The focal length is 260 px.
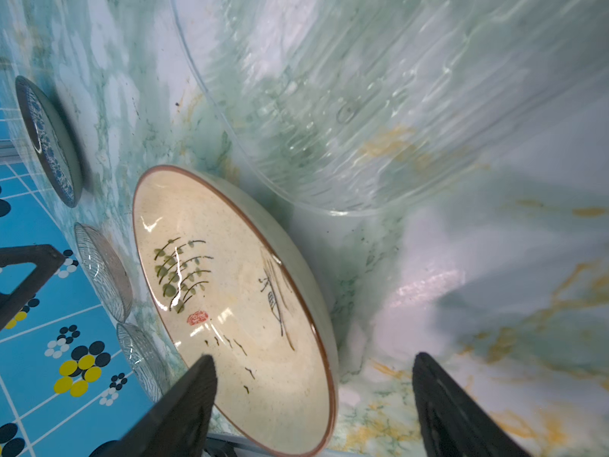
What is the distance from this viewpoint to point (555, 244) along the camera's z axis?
72 mm

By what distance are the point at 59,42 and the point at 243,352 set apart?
0.322 m

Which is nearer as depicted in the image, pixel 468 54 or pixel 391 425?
pixel 468 54

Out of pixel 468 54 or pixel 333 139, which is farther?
pixel 333 139

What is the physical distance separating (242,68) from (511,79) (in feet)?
0.351

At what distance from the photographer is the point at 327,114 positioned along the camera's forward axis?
0.102 meters

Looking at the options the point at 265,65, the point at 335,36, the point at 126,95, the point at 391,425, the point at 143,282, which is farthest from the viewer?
the point at 143,282

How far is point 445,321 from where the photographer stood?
101 millimetres

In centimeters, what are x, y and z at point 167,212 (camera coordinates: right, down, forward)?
(-9.5, -1.1, 18.0)

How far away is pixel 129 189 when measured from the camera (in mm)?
261

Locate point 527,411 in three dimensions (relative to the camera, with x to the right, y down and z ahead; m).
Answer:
(0.082, 0.064, 0.093)

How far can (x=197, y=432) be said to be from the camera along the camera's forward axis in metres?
0.080

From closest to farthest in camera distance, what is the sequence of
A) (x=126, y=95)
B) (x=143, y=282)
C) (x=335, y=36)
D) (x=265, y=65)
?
(x=335, y=36) < (x=265, y=65) < (x=126, y=95) < (x=143, y=282)

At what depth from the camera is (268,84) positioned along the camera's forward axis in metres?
0.115

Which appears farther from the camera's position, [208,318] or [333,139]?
[208,318]

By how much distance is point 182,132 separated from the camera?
171 mm

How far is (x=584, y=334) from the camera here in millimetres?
75

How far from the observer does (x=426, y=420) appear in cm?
8.3

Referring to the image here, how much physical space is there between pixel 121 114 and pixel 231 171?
0.462 feet

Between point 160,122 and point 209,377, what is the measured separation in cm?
16.7

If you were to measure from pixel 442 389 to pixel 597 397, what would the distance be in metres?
0.053

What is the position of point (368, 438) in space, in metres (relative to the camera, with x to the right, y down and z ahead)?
(0.039, 0.120, 0.157)

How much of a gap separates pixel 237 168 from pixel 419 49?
10.5 centimetres
